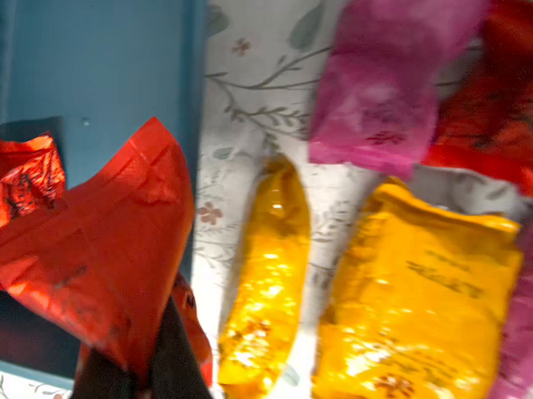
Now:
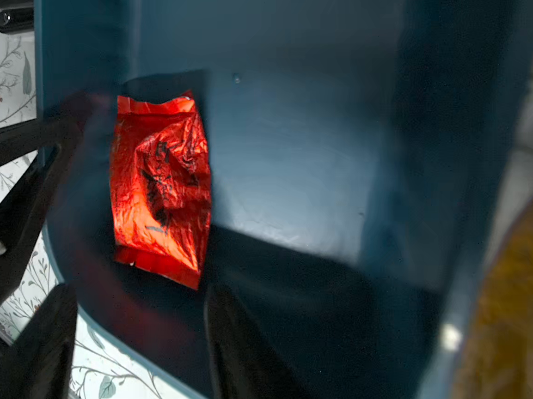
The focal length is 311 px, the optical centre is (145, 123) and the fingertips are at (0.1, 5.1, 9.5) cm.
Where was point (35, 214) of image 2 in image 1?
out of view
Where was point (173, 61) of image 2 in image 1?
[36, 109]
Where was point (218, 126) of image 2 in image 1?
[72, 160]
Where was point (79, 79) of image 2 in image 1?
out of view
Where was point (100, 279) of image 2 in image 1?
out of view
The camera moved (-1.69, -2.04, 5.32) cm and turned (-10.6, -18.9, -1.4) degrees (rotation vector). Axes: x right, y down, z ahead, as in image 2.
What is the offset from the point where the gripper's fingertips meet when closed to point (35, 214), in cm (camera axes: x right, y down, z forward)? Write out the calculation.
Same point in image 1: out of view, so can't triangulate
Depth by eye: about 15.5 cm
Right of the camera: about -5.4 cm
Down from the camera: about 4.2 cm
Offset = (right, down, depth) - fingertips = (-5.4, 4.2, 15.5) - (0.1, 5.1, 9.5) = (-5.5, -0.9, 6.0) cm
If I closed now, would that point be between the fingertips? no
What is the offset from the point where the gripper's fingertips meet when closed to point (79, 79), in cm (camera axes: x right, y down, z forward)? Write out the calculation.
Same point in image 1: out of view, so can't triangulate
Depth by eye: about 17.6 cm
Right of the camera: about -3.7 cm
Down from the camera: about -2.3 cm
Offset = (right, down, depth) - fingertips = (-3.7, -2.3, 17.6) - (0.1, 5.1, 9.5) = (-3.8, -7.4, 8.1) cm
If I closed now, would that point be between the fingertips? no
